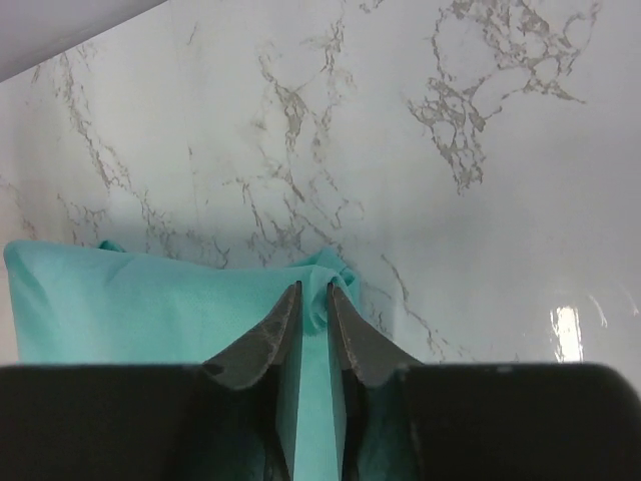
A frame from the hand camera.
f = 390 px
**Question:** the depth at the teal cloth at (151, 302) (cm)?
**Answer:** Approx. 20.0 cm.

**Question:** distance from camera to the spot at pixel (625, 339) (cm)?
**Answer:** Approx. 15.1 cm.

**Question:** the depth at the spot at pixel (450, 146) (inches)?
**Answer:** Approx. 6.8 in.

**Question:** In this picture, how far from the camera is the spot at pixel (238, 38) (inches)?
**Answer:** Approx. 8.5 in.

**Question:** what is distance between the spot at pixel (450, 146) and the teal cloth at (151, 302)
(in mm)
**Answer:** Approx. 164 mm.

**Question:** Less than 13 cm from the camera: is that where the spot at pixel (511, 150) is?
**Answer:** No.

